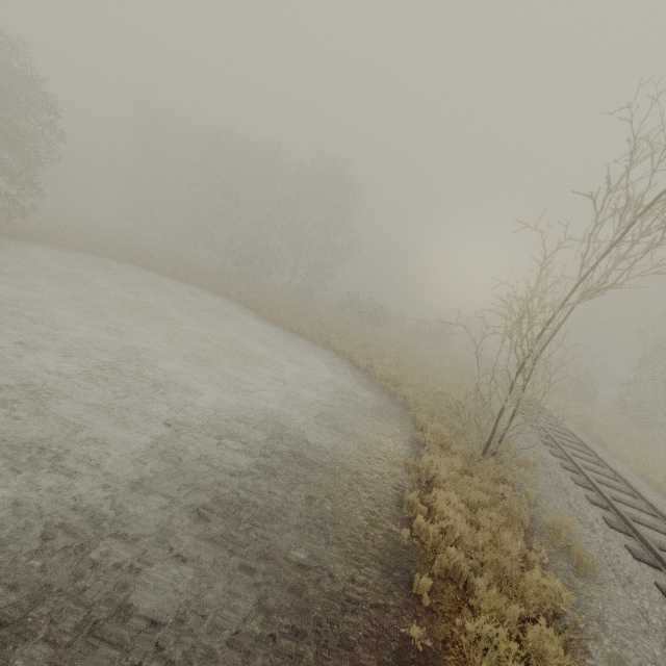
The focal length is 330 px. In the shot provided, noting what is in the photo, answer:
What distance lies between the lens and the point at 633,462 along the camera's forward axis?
14.7 metres

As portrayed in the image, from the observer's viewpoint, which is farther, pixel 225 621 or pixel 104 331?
pixel 104 331

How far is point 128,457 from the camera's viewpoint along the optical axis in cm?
593

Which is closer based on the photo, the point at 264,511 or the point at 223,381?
the point at 264,511

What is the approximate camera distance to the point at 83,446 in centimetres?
584

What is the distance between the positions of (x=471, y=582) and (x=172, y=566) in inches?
176

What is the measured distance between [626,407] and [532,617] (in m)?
26.6

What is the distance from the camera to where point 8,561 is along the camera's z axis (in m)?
3.75

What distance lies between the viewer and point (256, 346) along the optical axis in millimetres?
15664

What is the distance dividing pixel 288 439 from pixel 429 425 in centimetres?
549

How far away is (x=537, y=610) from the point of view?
16.8ft

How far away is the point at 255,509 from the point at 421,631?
2942mm

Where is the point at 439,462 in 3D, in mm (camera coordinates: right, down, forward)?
(2820, 3426, 8805)

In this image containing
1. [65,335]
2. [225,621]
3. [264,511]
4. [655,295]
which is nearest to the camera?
[225,621]

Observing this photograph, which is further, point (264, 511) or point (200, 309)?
point (200, 309)

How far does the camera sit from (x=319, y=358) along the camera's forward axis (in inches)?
669

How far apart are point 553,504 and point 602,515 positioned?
3.61 ft

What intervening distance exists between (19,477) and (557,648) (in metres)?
7.73

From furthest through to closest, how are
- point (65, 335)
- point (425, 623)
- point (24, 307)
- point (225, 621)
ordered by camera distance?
point (24, 307), point (65, 335), point (425, 623), point (225, 621)

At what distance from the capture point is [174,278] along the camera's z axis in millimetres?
27094
